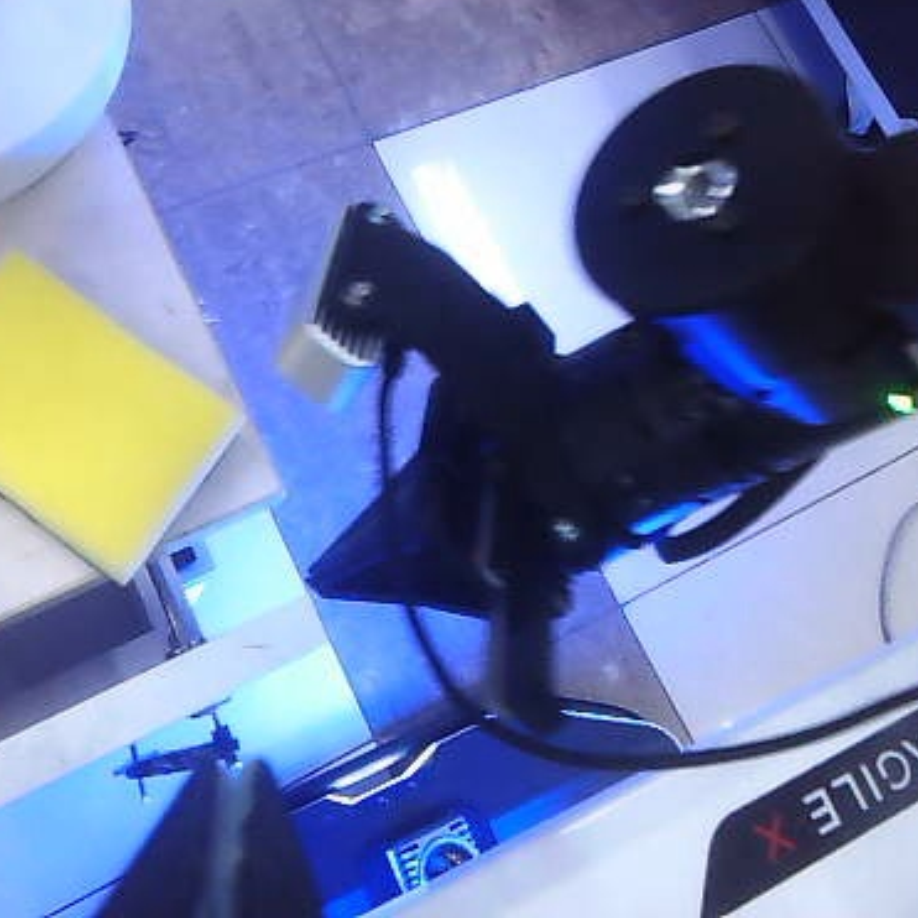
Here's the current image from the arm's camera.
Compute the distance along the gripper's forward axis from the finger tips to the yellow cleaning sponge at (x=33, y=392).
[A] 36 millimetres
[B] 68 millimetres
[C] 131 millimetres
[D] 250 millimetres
D

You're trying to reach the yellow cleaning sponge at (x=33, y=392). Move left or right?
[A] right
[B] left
B

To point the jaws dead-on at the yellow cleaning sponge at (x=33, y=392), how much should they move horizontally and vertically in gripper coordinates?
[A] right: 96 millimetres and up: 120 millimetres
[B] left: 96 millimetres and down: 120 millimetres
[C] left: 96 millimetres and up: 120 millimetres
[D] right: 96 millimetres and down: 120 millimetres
B

